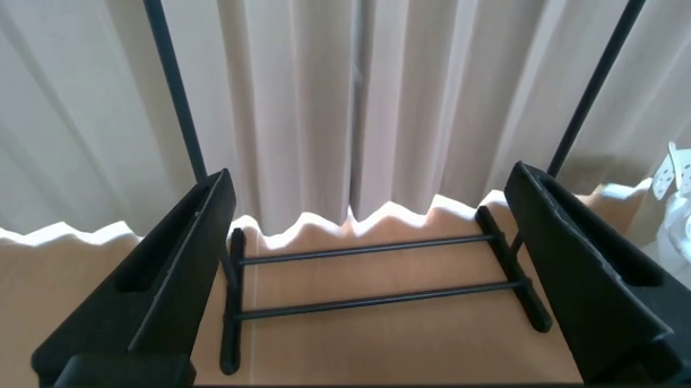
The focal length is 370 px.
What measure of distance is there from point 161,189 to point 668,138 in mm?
1530

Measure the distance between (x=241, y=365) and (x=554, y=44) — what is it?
1.080 meters

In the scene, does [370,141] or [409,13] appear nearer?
[409,13]

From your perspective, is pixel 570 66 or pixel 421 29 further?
pixel 570 66

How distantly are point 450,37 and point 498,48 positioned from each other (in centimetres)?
15.6

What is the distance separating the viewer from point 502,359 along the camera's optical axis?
857mm

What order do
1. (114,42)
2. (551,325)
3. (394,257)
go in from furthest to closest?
(394,257), (551,325), (114,42)

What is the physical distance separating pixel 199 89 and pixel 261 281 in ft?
1.698

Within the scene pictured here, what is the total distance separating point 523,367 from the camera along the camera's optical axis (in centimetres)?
84.5

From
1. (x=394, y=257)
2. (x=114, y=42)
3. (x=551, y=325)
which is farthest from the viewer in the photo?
(x=394, y=257)

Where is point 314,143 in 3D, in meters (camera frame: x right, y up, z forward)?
(-0.080, 0.133, 0.962)

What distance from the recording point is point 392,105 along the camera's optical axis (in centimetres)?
92.6

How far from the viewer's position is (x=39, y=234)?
3.616 ft

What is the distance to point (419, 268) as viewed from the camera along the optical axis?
1.047 m

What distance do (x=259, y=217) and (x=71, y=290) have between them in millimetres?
537

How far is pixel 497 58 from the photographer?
878 mm

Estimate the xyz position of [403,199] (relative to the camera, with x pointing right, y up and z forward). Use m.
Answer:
(0.179, -0.017, 1.152)

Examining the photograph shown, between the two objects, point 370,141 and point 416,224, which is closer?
point 370,141

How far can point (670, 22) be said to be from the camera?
853 mm

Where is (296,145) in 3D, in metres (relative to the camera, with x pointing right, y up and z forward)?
(-0.129, 0.129, 0.977)

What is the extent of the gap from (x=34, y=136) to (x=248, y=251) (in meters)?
0.585

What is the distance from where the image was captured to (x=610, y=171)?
47.72 inches

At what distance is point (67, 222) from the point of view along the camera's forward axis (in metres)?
1.076
